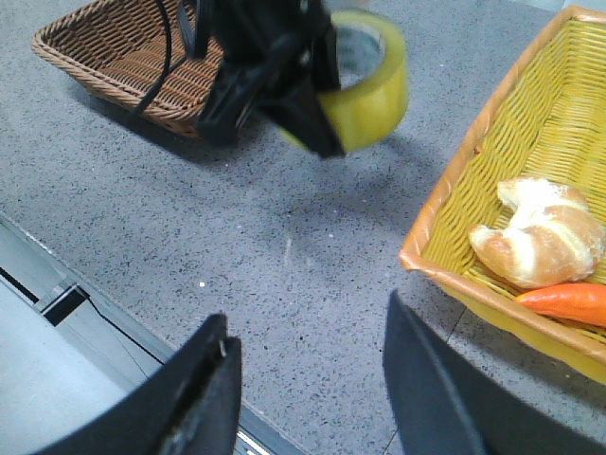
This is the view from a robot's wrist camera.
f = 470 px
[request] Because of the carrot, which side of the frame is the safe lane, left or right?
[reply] left
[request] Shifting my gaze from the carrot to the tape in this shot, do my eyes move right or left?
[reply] left
